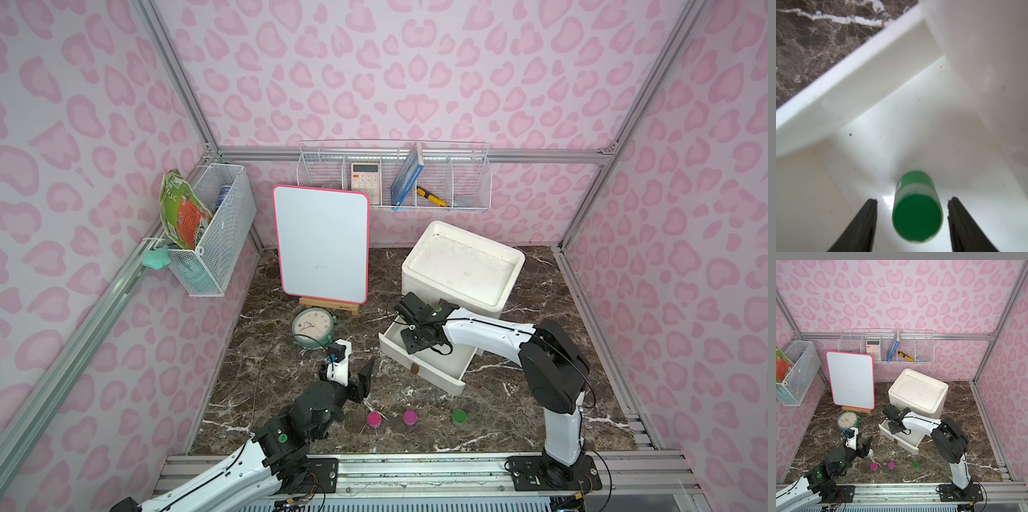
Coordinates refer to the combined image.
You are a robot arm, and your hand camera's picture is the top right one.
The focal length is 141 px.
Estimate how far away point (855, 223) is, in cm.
7.1
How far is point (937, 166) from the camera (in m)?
0.124
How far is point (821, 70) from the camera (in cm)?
12.6
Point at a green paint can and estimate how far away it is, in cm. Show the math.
Location: (916, 218)
Edge pixels: (893, 206), (941, 206)
Size in the image = 941 - 893 = 48 px
Physical size: about 2.9 cm
Distance from the camera = focal length * physical size / size in the image = 141 * 2.9 / 48 = 8.5 cm
